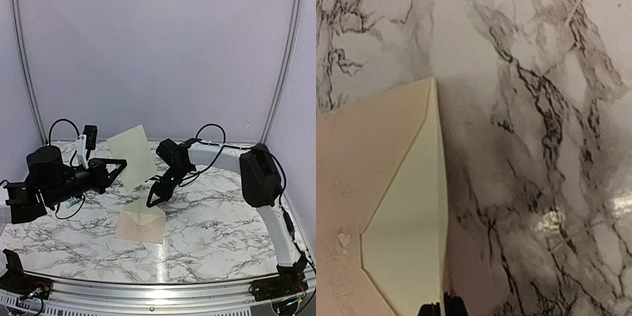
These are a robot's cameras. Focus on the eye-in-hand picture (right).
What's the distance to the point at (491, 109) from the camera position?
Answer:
129 mm
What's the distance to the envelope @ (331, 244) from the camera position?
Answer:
151 mm
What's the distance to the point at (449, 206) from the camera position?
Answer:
130 mm
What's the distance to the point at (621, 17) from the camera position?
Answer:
113 mm
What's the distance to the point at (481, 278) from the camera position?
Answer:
122 mm
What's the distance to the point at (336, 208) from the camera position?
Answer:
152 mm
